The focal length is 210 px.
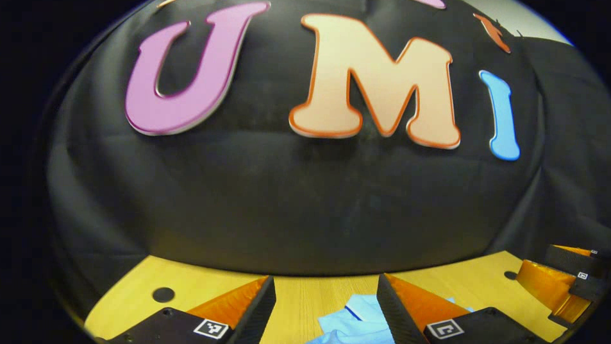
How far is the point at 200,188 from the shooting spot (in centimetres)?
33.0

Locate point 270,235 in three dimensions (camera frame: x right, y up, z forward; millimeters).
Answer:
(-67, -129, 353)

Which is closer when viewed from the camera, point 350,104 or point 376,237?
point 350,104

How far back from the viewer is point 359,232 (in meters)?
0.36

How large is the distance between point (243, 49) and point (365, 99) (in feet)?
0.78

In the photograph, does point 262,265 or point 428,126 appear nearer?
point 428,126

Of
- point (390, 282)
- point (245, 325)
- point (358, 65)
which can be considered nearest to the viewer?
point (245, 325)

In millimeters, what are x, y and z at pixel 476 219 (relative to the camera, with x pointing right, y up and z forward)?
(420, -120, 362)

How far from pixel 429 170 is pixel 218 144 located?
381 millimetres

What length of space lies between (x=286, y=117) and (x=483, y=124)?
0.43m

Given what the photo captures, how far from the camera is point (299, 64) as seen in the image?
0.30 meters

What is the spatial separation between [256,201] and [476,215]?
50.0 centimetres

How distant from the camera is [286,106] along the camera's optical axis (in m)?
0.31

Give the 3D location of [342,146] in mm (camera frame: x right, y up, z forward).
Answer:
(59, 47, 326)

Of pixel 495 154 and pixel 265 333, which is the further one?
pixel 495 154

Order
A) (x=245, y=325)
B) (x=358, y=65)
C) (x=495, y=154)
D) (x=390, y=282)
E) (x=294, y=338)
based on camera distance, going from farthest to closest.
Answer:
(x=495, y=154) > (x=358, y=65) > (x=294, y=338) > (x=390, y=282) > (x=245, y=325)

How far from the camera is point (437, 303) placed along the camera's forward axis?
0.07 meters

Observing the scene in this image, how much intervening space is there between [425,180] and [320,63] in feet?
1.00

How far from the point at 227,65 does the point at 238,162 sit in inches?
7.72

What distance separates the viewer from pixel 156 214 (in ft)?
1.10

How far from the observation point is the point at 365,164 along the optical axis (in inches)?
13.06

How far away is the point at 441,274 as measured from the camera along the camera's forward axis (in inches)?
13.37

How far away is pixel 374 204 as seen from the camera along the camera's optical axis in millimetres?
345
